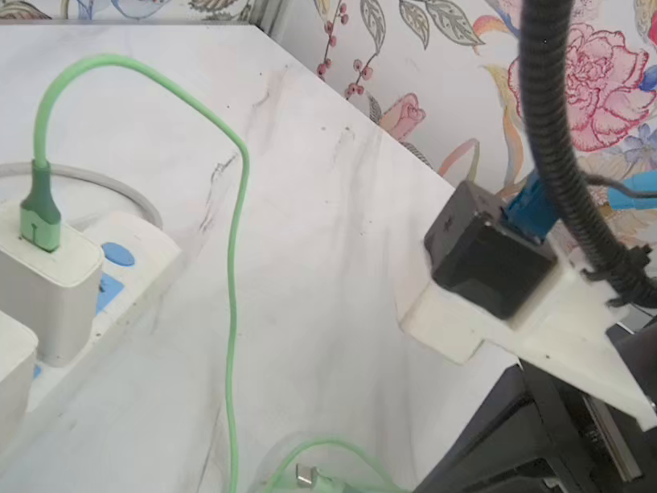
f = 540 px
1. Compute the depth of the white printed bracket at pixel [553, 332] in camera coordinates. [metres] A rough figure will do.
approximately 0.17 m
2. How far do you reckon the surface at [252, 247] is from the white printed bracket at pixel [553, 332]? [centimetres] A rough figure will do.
approximately 28 cm
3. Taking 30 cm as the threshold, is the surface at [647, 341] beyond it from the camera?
nope
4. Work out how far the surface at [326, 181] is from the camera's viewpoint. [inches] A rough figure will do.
approximately 21 in
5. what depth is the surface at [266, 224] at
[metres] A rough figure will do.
approximately 0.45 m
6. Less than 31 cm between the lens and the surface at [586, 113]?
nope
